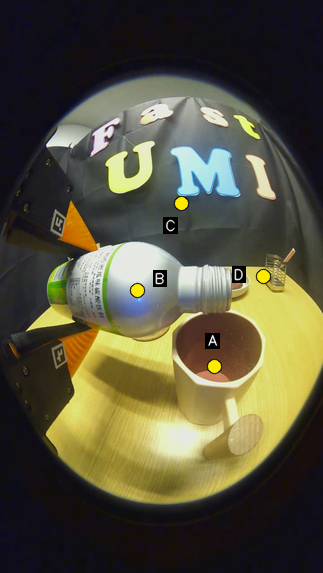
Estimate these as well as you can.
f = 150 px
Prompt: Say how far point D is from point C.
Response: about 20.8 inches

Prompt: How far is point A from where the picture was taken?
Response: about 6.7 inches

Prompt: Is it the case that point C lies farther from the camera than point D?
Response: yes

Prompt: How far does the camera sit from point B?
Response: about 2.9 inches

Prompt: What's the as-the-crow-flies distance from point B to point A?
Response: about 7.0 inches

